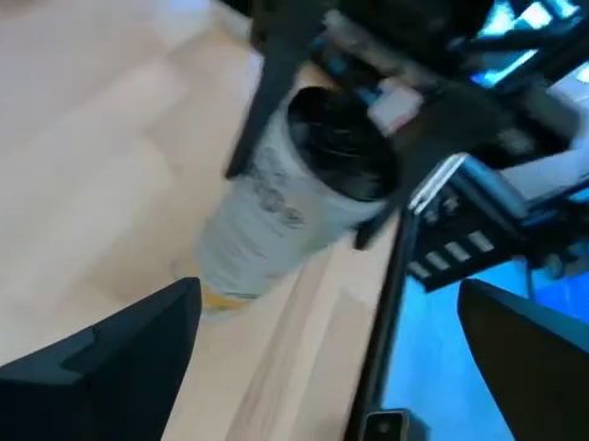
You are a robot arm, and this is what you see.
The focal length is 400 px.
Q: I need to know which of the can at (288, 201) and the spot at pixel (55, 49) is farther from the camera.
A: spot at pixel (55, 49)
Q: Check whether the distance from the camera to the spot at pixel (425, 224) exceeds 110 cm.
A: no
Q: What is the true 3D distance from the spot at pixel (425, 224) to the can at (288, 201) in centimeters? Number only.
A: 58
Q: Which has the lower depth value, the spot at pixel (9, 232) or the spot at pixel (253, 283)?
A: spot at pixel (253, 283)
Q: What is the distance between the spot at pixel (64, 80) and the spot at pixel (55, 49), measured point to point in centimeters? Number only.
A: 3
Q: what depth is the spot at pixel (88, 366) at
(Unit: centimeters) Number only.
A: 6
